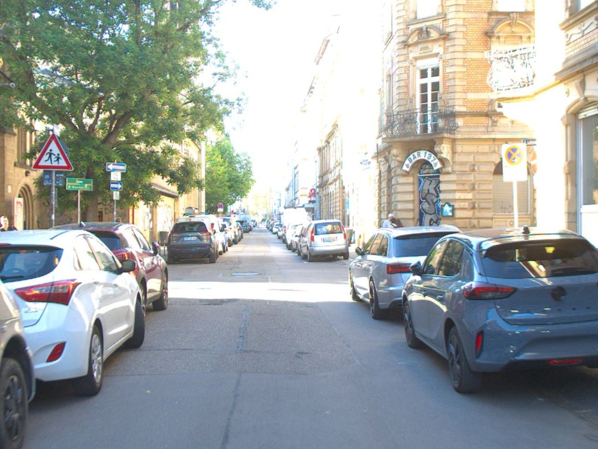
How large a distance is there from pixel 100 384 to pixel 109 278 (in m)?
1.31

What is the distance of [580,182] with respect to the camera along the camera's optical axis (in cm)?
1416

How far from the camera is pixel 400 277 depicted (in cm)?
1196

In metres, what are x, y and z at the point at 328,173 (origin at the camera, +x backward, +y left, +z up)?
(-66.24, -2.50, 4.22)

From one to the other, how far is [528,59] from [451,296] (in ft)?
34.2

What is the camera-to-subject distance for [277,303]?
14645 millimetres

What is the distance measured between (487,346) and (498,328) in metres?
0.22

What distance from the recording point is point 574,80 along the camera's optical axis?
14174 mm

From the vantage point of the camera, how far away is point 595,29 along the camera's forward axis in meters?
13.4

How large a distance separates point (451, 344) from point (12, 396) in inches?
154

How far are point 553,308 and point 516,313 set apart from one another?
32cm

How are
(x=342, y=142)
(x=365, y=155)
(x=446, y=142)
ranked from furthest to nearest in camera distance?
(x=342, y=142) > (x=365, y=155) > (x=446, y=142)

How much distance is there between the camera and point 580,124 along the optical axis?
46.4 feet

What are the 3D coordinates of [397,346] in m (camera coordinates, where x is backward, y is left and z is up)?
(-9.72, -1.24, -1.47)

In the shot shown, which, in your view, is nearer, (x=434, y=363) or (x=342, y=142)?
(x=434, y=363)

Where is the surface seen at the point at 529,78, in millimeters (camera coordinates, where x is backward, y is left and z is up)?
(-16353, -4892, 2950)

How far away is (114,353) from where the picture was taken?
7.92 meters

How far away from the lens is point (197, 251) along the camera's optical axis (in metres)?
29.5

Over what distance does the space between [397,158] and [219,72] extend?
10538 millimetres

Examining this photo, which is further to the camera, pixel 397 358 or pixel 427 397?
pixel 397 358

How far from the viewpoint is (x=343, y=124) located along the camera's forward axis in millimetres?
52855

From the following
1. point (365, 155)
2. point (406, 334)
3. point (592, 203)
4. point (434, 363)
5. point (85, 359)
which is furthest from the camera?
point (365, 155)

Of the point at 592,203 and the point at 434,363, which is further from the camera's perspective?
the point at 592,203
